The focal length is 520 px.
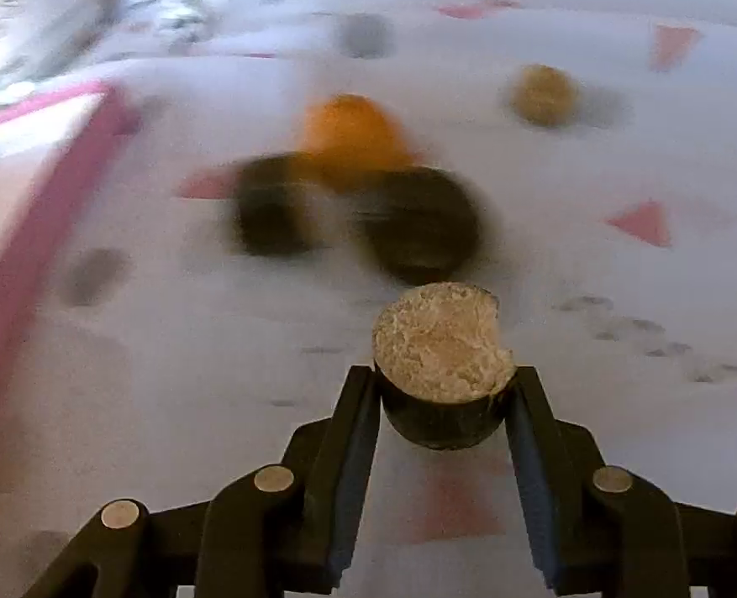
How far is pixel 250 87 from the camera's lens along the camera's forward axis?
0.821 feet

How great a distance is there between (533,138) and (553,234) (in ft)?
0.177

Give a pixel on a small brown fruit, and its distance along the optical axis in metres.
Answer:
[540, 94], 0.196 metres

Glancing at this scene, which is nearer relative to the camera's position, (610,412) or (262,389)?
(610,412)

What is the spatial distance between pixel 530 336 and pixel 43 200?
210 millimetres

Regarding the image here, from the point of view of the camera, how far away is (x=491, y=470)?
13.1cm

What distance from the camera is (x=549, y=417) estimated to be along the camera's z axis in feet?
0.313

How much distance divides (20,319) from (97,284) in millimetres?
42

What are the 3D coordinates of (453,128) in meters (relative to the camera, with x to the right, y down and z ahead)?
(0.036, -0.074, 0.213)

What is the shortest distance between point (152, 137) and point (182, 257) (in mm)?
95

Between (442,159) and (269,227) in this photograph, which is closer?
(269,227)

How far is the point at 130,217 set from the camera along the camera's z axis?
0.213 metres

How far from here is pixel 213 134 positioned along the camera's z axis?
237 mm

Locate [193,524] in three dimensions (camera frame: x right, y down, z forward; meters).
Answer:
(-0.030, 0.039, 0.079)

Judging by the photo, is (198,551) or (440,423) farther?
(440,423)

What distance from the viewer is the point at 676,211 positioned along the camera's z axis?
16.6cm

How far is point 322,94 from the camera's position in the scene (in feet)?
0.784

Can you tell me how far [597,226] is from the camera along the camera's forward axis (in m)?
0.170
